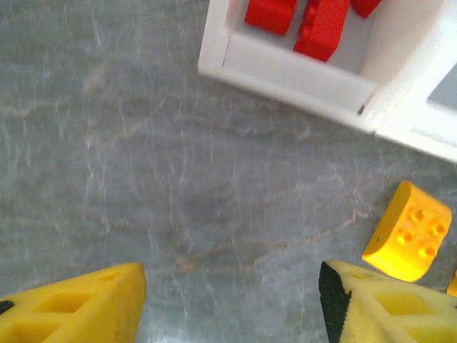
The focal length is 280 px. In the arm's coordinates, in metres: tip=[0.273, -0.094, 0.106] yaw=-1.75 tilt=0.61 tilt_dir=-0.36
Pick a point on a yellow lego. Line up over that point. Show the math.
Yellow lego: at (403, 246)
Where the gripper would land: (213, 245)
Offset right in the image ≈ 0.121 m
Offset up in the image ≈ -0.001 m
Image right, in the arm's axes = (cos(yaw), sin(yaw)) = (cos(-1.75), sin(-1.75)) = (-0.178, -0.984)
Image up, in the arm's axes = (-sin(yaw), cos(yaw)) = (0.984, -0.178)
Move = offset right · image right + offset up · image up = 0.121 · (-0.178, -0.984) + (-0.001) · (0.984, -0.178) = (-0.023, -0.119) m
Target = tip + move = (0.273, -0.094) + (-0.023, -0.119) = (0.250, -0.213) m
Length of the move = √((-0.023)² + (-0.119)²) = 0.121 m
Lined up before the move (within 0.02 m)? 0.121 ≥ 0.02, so no
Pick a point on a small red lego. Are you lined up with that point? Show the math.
Small red lego: at (321, 30)
Where the gripper would land: (213, 245)
Offset right in the image ≈ 0.069 m
Offset up in the image ≈ 0.135 m
Image right, in the arm's axes = (cos(yaw), sin(yaw)) = (cos(-1.75), sin(-1.75)) = (-0.178, -0.984)
Image up, in the arm's axes = (-sin(yaw), cos(yaw)) = (0.984, -0.178)
Move = offset right · image right + offset up · image up = 0.069 · (-0.178, -0.984) + 0.135 · (0.984, -0.178) = (0.121, -0.092) m
Target = tip + move = (0.273, -0.094) + (0.121, -0.092) = (0.394, -0.186) m
Length of the move = √(0.121² + (-0.092)²) = 0.152 m
Lined up (within 0.02 m)? 0.152 ≥ 0.02, so no
